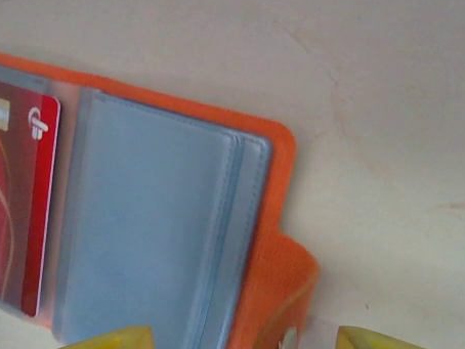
(1) Looking at this wrist-camera photo, should the end effector go up or down to be pointed right at the red credit card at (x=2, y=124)?
Solution: It has to go up to point at the red credit card.
(2) What would it take, sideways and vertically, for the arm to point at the wallet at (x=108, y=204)?
Solution: Roughly 45 millimeters left and 11 millimeters up.
(3) How far forward along the approach axis does the wallet sit relative to the gripper's fingertips?
Solution: 50 millimeters forward.
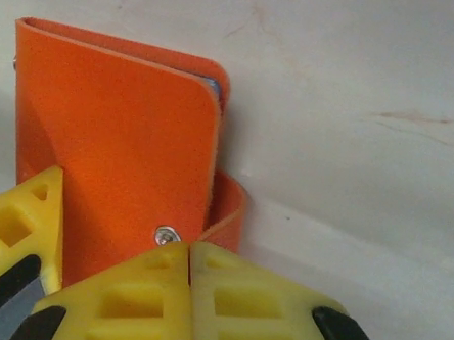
(4) Looking at this wrist-camera photo, should the end effector go up or down to be pointed right at the orange card holder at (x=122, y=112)?
Solution: It has to go up to point at the orange card holder.
(5) How far forward along the approach axis does the orange card holder sit relative to the gripper's fingertips?
Solution: 32 millimeters forward.
